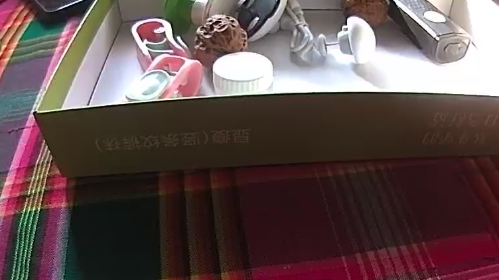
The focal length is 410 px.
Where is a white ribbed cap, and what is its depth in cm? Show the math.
Position in the image: (243, 71)
Opposite edges: (212, 74), (272, 72)
Size in pixels = √((272 − 212)² + (74 − 72)²) = 60 px
Actual size ≈ 2.7 cm
Depth = focal length × actual size ÷ size in pixels = 410 × 2.7 ÷ 60 = 18.4 cm
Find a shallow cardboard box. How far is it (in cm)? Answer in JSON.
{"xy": [305, 136], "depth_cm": 15.2}
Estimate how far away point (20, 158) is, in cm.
17.3
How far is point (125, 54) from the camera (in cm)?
22.3
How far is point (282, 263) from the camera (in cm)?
13.9
